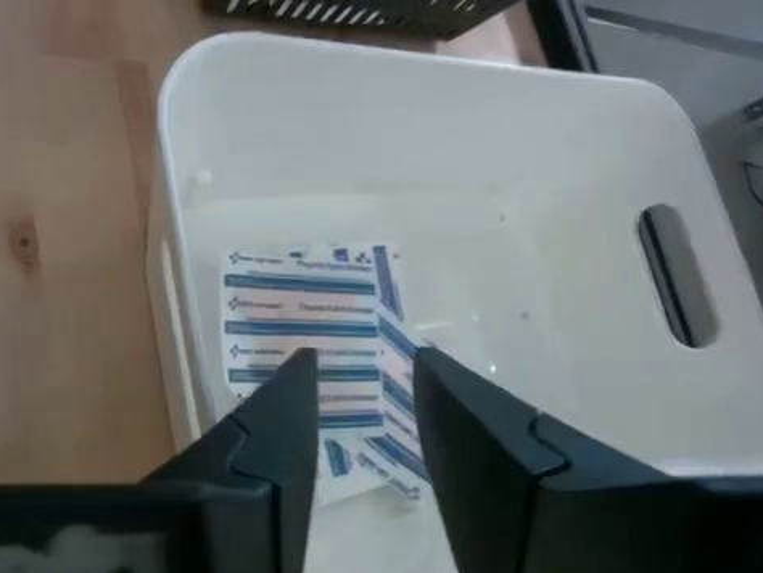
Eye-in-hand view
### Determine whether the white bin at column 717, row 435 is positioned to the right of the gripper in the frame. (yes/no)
yes

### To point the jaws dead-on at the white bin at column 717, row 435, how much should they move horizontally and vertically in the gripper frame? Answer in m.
You'd move 0.13 m right and 0.06 m down.

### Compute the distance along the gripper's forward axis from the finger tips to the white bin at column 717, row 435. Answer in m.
It's 0.06 m.

